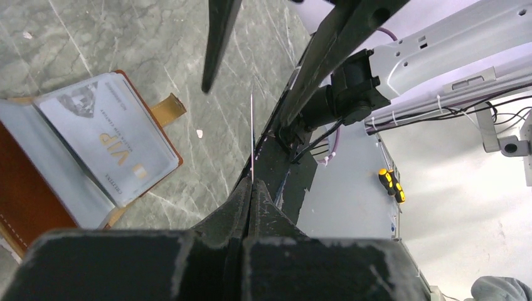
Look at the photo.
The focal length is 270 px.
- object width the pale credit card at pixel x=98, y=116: 9cm
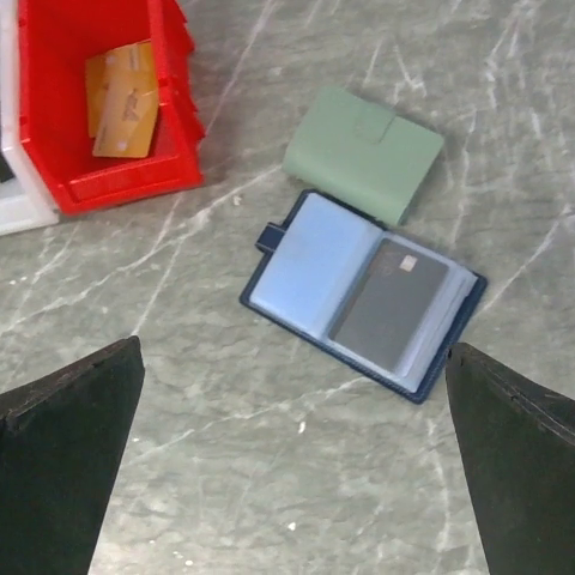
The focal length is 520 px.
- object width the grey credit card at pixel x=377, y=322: 5cm
